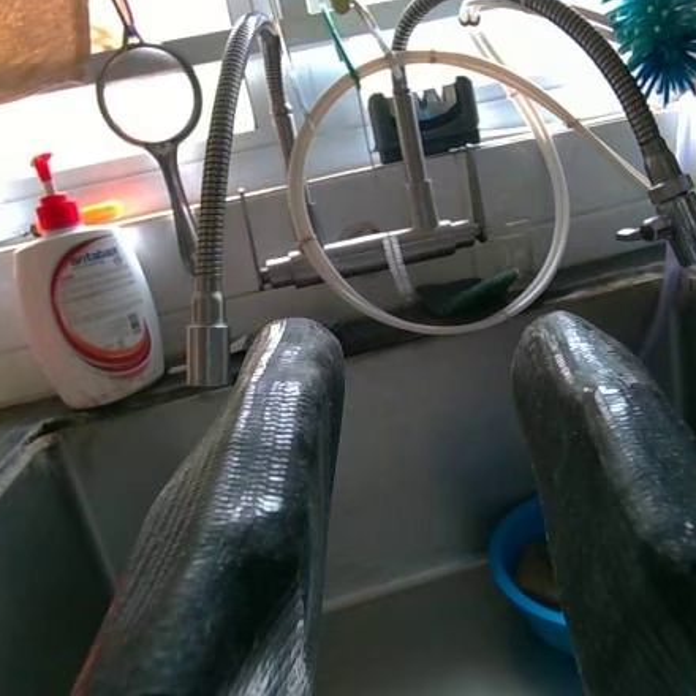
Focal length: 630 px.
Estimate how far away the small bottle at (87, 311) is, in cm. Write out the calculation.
Real size ≈ 19.0 cm
Endpoints: (36, 156), (117, 399)
Size in pixels = √((117 - 36)² + (399 - 156)²) = 256 px
Distance = focal length · real size / size in pixels = 630 · 19.0 / 256 = 46.8 cm
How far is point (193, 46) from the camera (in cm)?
51.0
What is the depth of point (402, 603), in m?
0.53
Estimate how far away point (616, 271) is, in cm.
55.4
